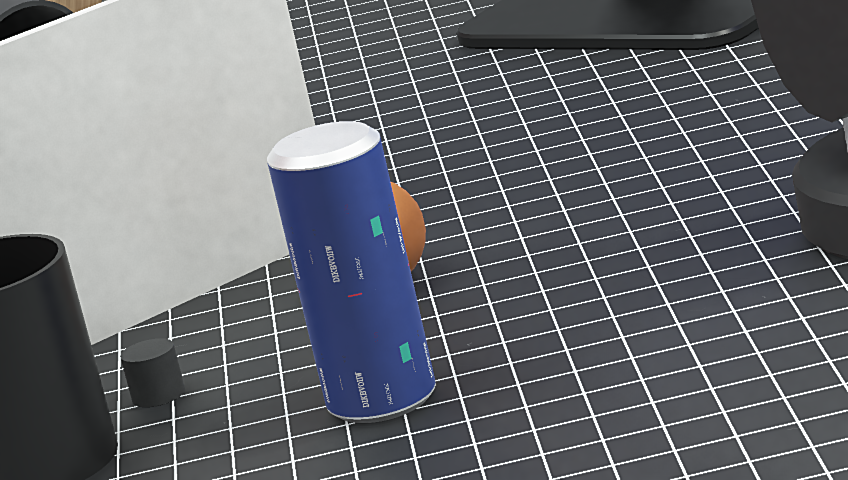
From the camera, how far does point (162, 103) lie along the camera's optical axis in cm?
148.5

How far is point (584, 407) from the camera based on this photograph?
4.186 feet

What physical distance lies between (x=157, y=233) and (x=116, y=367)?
0.288ft

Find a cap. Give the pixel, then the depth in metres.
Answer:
[152,372], 1.378 metres

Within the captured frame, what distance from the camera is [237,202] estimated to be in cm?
152.4

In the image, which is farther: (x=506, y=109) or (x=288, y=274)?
(x=506, y=109)

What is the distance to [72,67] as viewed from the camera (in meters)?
1.449

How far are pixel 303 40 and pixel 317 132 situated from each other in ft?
2.185

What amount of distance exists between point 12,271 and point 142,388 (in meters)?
0.088

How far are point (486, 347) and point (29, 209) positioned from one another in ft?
0.842

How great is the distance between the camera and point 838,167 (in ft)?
4.582

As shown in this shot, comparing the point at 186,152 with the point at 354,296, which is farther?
the point at 186,152

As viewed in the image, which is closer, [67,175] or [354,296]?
[354,296]

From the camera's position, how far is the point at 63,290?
1.302m

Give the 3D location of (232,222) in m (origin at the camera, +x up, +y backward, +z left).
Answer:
(0.010, -1.524, 0.104)

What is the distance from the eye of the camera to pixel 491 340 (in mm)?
1373

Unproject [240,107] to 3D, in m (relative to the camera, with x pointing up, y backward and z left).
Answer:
(0.072, -1.515, 0.099)

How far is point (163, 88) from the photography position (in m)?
1.484
